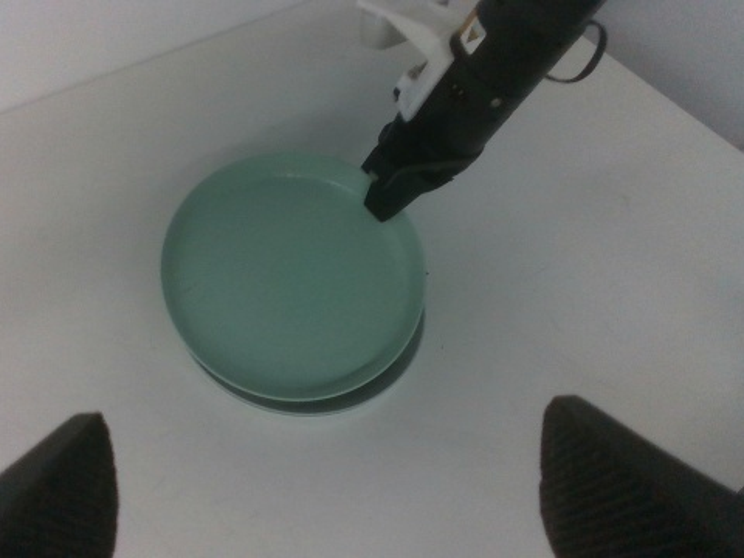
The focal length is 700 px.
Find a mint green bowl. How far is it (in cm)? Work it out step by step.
Pixel: (295, 276)
Edges: (164, 287), (423, 269)
Size in the image = sqrt((423 - 164)**2 + (287 - 269)**2) = 260 px
True size ~ 20.1 cm
Depth = focal length * true size / size in the image = 700 * 20.1 / 260 = 54.1 cm
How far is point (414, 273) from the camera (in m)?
0.557
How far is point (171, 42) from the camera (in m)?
0.725
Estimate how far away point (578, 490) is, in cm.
10.5
